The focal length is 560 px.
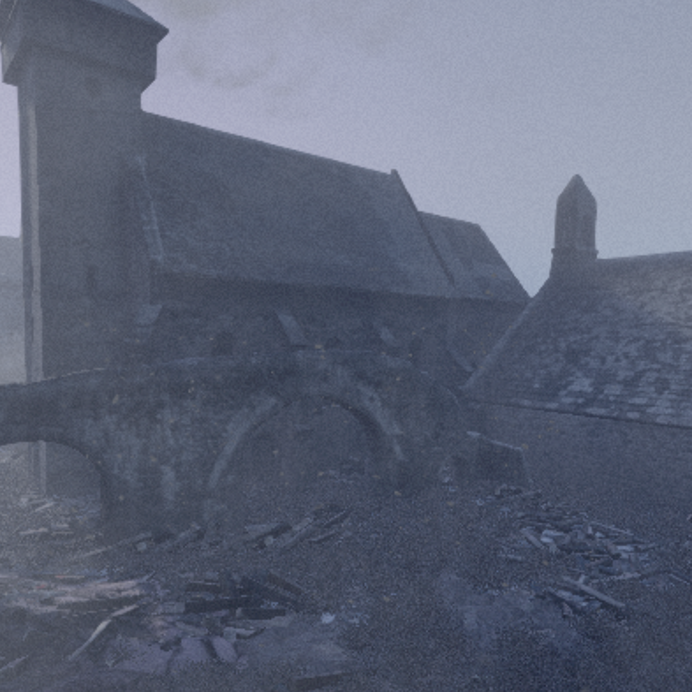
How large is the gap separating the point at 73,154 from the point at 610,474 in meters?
20.3

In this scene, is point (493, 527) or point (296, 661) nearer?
point (296, 661)

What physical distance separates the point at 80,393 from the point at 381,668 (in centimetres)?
869

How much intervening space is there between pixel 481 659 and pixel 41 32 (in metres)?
20.4

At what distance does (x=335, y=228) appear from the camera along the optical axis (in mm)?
23521

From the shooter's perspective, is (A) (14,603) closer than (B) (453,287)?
Yes

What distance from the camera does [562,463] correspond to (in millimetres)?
19850

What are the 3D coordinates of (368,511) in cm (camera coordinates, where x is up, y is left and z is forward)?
(-485, -71, 1614)

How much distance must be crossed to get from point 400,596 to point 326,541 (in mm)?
3395

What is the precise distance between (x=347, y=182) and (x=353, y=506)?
1553cm

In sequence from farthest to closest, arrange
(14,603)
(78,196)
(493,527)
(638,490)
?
(78,196)
(638,490)
(493,527)
(14,603)

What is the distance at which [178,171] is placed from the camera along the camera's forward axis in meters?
20.7

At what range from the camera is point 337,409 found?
2167cm

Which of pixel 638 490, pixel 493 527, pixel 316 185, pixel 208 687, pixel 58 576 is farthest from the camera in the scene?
pixel 316 185

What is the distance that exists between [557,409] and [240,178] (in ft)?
48.2

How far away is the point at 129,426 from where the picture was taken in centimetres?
1349

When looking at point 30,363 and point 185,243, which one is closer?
point 185,243

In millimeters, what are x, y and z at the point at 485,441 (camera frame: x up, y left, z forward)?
(-3412, -4999, 19536)

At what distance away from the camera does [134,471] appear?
44.4 ft

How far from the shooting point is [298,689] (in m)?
7.62

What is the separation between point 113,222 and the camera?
19.4m

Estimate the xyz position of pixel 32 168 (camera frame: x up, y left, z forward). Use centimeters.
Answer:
(548, 967, 1886)

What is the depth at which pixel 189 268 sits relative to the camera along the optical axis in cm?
1781
